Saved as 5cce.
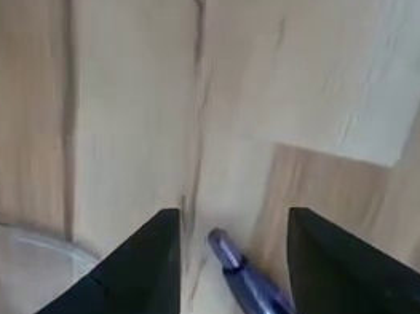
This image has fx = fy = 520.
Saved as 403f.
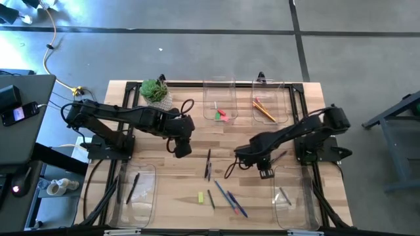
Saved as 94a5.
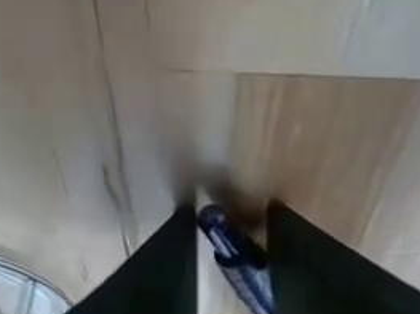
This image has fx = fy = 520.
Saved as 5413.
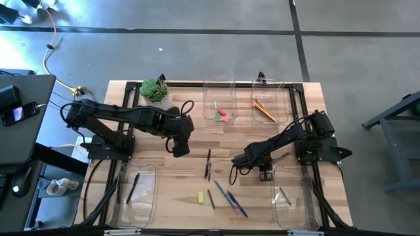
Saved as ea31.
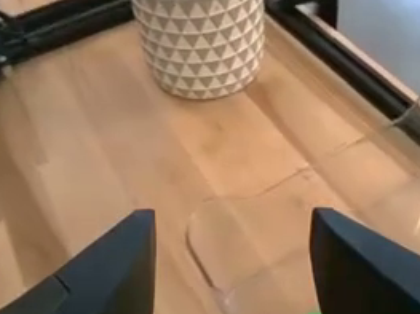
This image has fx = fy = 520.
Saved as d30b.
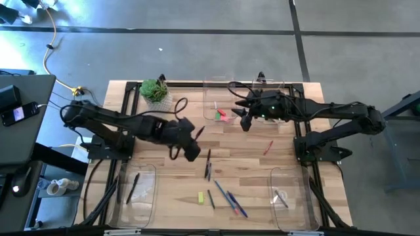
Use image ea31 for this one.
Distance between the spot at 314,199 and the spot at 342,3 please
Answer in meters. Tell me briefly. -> Looks like 2.021 m.
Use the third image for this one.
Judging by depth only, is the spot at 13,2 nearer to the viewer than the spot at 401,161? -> yes
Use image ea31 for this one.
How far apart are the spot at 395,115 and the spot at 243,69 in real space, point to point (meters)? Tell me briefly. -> Roughly 0.159 m.
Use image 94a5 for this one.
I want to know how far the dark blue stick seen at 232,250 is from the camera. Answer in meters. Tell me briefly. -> Maybe 0.106 m.
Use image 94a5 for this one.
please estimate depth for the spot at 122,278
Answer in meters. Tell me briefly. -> It's about 0.073 m away.
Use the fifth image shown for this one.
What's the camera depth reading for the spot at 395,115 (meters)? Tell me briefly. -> That's 0.519 m.
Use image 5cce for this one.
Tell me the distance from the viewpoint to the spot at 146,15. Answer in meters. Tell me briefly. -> Maybe 0.130 m.
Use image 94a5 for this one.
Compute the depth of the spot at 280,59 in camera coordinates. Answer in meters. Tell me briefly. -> Somewhere near 0.081 m.
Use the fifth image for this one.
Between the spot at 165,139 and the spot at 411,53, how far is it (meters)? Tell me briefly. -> It's about 1.757 m.
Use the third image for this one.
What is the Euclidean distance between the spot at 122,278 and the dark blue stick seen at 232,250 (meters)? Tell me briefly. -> It's about 0.038 m.
